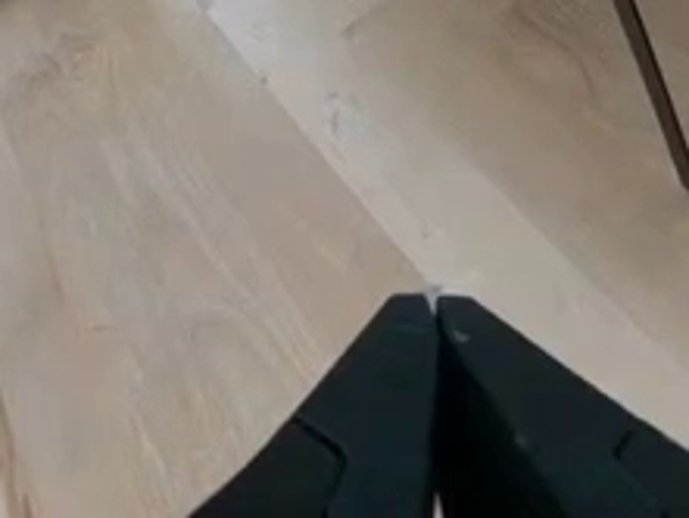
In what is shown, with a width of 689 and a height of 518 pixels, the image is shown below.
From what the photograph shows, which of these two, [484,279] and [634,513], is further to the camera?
[484,279]

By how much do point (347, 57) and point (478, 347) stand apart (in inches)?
17.29

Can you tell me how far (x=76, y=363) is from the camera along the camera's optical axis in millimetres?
470

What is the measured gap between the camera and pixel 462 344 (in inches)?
3.60

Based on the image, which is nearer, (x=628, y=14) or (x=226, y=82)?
(x=628, y=14)

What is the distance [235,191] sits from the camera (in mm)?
491

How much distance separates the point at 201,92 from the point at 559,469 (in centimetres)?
50.5

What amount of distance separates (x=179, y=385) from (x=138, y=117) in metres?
0.194

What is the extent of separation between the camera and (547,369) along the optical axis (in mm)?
86

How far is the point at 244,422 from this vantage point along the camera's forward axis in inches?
16.08

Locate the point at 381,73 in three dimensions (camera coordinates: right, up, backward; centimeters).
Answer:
(1.8, 9.2, -49.4)

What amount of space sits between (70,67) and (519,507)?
60.7cm

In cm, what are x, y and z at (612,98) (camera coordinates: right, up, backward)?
(11.2, 6.8, -42.1)

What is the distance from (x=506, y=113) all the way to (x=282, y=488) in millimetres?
392

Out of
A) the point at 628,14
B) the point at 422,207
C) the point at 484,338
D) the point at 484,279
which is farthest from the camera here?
the point at 422,207

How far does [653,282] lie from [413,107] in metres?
0.154

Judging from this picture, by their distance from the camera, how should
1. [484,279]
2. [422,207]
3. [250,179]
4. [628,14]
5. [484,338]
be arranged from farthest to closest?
1. [250,179]
2. [422,207]
3. [484,279]
4. [628,14]
5. [484,338]

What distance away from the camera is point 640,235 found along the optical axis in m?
0.378

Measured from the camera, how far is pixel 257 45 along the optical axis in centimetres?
55.6

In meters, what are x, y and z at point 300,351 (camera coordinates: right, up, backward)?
(-0.018, -0.037, -0.417)

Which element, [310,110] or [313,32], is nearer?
[310,110]

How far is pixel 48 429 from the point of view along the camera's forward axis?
1.491 feet

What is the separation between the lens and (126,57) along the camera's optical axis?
610 millimetres
